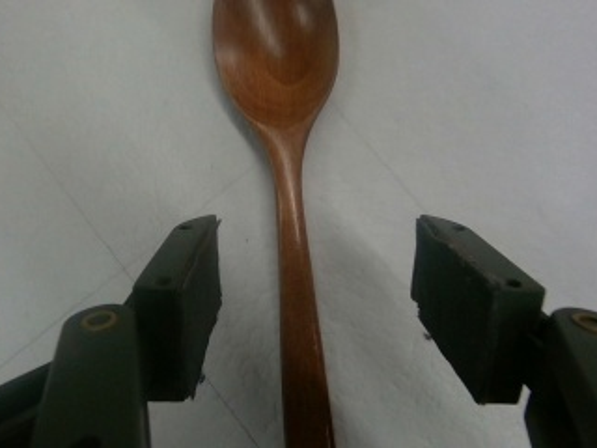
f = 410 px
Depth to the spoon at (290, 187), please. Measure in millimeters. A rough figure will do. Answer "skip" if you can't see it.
Its depth is about 133mm.
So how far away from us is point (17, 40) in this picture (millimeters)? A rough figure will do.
141mm or so.
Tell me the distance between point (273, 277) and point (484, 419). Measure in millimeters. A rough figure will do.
Around 83mm.
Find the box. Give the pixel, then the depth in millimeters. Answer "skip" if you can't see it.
skip
